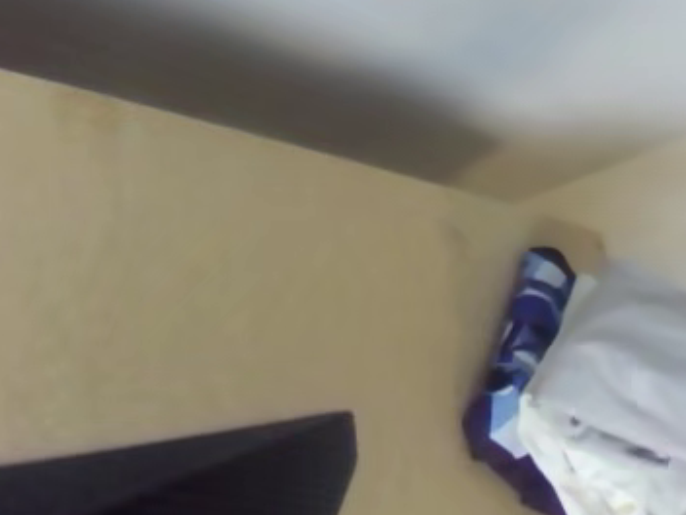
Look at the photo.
- point (182, 332)/point (34, 330) closer to camera: point (34, 330)
- camera range to point (324, 32): 621 millimetres
- camera range to point (338, 447): 109 millimetres
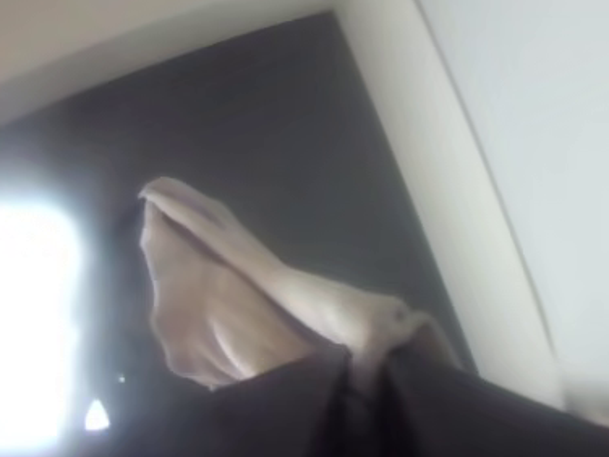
- camera range to point (326, 187): 1972 millimetres
- camera range to point (268, 28): 1953 millimetres
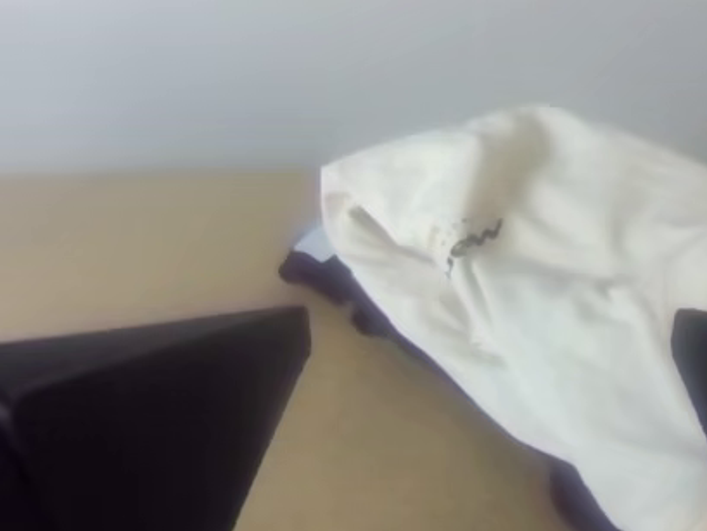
- camera range to point (63, 189): 595 millimetres
- camera range to the white garment located at (579, 279): 228 millimetres
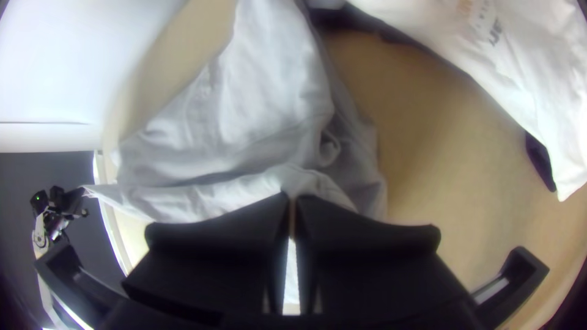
- camera range to point (323, 211): 70 millimetres
- camera range to point (331, 12): 152 millimetres
